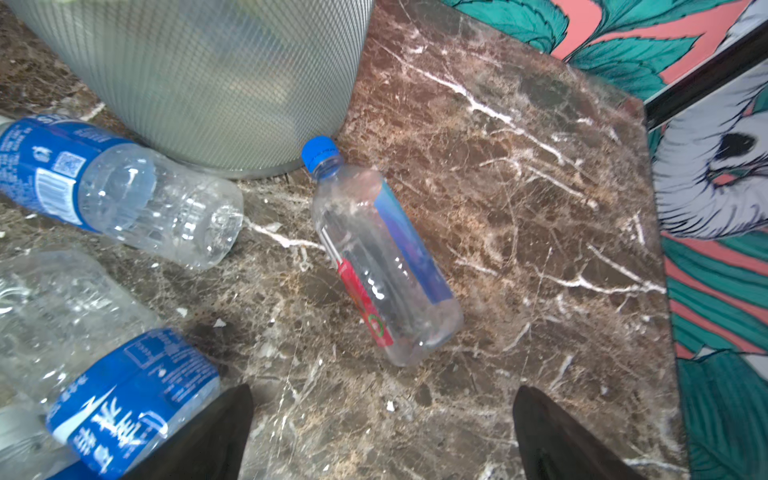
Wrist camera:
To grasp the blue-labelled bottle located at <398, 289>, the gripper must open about 6 centimetres.
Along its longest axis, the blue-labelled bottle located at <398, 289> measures 18 centimetres.
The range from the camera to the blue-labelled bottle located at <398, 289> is 19 centimetres.
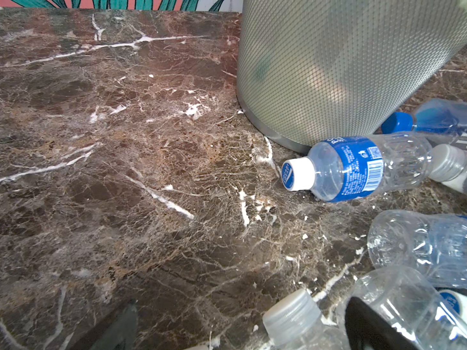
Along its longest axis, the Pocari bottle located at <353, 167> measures 16 centimetres.
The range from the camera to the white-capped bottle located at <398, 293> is 16 centimetres.
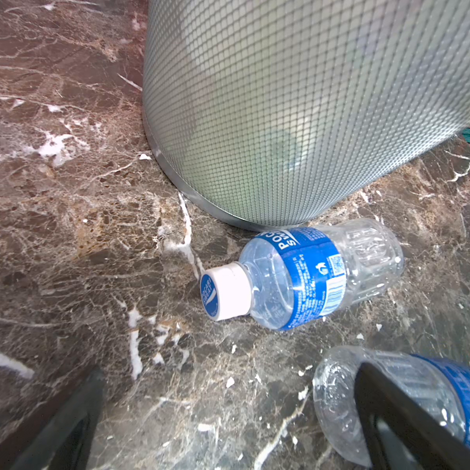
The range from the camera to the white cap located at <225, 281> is 16 centimetres.
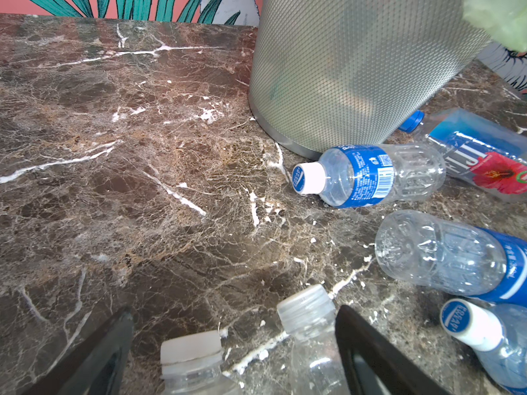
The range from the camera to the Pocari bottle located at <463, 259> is 18 centimetres.
